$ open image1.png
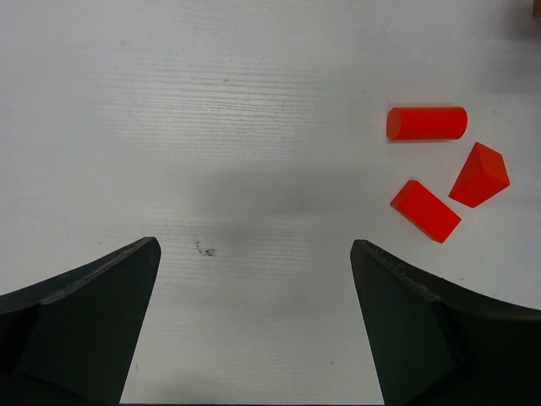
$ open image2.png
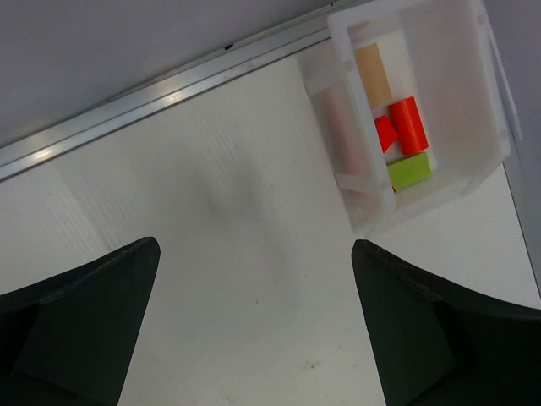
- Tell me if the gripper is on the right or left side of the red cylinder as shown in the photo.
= left
